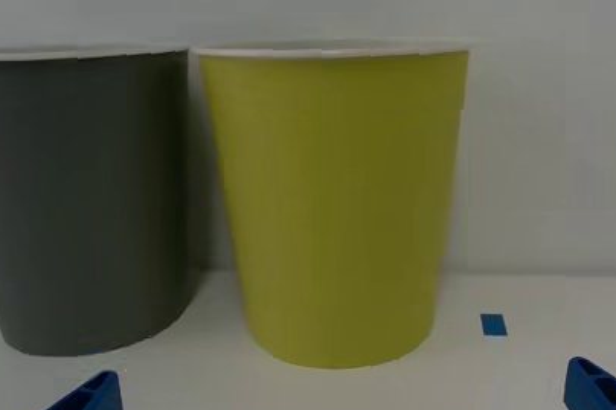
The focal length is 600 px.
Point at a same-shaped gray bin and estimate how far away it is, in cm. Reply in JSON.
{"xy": [83, 188], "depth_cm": 41.7}
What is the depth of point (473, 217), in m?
0.593
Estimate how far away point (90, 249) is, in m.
0.437
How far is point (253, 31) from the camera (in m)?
0.543
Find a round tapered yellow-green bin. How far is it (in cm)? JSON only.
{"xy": [337, 192], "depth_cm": 38.7}
